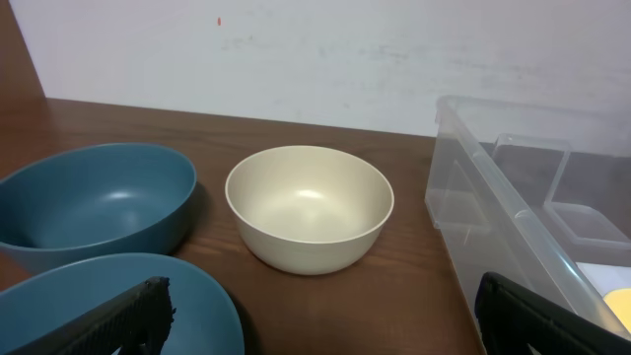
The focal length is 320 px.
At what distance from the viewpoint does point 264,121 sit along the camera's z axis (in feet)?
1.996

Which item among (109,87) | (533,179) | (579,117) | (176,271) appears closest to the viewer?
(176,271)

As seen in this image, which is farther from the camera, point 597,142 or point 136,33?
point 136,33

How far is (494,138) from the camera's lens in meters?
0.402

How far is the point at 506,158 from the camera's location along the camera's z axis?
0.415 metres

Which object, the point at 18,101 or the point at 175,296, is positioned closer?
the point at 175,296

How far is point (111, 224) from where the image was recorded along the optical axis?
0.328 meters

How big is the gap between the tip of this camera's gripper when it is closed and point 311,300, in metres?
0.197

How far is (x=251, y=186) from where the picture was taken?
0.345 m

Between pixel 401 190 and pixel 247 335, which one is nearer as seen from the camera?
pixel 247 335

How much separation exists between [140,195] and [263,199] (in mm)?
138

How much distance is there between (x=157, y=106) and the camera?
613 millimetres

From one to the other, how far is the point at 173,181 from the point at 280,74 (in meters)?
0.306

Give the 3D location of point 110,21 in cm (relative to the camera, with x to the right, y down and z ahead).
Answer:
(-35.0, -26.5, 53.5)

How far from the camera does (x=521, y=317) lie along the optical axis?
0.072 metres

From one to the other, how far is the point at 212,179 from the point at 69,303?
22.7 cm

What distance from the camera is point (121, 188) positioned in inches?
14.15

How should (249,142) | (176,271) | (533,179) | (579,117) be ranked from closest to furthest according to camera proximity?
(176,271)
(579,117)
(533,179)
(249,142)

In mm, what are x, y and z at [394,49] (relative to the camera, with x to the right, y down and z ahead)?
(128, -214, 533)

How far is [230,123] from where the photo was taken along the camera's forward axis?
0.585 metres

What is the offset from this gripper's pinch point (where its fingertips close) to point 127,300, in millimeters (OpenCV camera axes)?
(-47, -3, -16)

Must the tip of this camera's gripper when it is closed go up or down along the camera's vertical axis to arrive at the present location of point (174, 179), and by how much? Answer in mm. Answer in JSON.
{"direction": "up", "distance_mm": 32}

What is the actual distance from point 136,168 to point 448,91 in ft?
1.643

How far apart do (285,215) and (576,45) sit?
1.775ft

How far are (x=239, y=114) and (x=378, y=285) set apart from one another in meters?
0.436

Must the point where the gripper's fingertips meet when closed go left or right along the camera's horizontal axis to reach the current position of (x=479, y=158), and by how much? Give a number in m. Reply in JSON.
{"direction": "right", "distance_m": 0.126}

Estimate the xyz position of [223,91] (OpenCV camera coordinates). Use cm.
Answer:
(-17.4, -16.0, 58.9)
